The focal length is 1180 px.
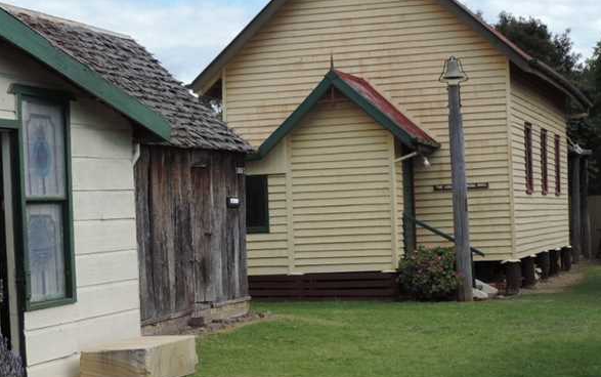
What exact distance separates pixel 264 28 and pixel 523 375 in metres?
13.7

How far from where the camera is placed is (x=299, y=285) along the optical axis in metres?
22.9

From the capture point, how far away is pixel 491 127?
23388 mm

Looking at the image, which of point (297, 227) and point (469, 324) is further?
point (297, 227)

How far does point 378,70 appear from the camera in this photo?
24.1 m

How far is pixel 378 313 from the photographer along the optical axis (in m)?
19.1

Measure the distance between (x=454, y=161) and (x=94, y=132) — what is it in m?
10.9

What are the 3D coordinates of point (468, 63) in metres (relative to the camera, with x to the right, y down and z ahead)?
(3.34, -2.49, 23.44)

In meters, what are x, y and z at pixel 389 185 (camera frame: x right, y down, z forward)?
(1.66, -0.05, 22.06)

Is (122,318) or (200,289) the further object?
(200,289)

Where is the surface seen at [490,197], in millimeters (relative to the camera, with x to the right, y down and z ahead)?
(3796, 173, 23546)

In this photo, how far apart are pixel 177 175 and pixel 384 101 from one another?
8867 mm

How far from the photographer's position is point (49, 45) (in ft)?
33.4

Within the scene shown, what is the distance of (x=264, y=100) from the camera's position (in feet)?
80.4

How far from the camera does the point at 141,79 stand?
604 inches

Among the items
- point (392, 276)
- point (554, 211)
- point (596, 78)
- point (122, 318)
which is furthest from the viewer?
point (596, 78)

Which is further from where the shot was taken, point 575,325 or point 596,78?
point 596,78

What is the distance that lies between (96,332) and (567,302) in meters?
11.4

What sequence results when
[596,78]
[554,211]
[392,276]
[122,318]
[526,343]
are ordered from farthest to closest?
[596,78], [554,211], [392,276], [526,343], [122,318]

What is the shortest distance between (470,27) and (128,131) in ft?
41.0

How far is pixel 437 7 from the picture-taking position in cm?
2353

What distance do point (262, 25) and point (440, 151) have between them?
450cm

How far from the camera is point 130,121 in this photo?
12102 millimetres
